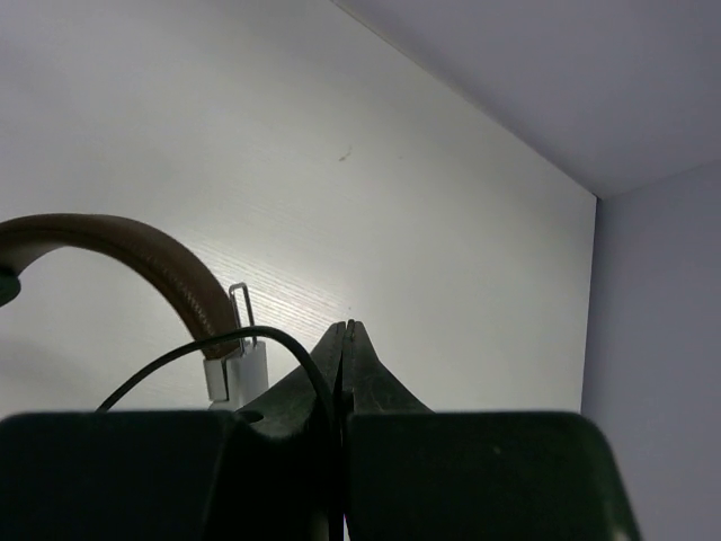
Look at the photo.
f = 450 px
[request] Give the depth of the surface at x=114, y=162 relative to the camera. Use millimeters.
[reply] about 382 mm
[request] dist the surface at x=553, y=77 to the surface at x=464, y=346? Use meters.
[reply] about 0.37 m
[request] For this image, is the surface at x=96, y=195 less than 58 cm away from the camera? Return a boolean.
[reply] true
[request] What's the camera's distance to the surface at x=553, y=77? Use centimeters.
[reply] about 57 cm
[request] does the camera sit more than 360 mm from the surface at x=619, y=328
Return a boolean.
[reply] true
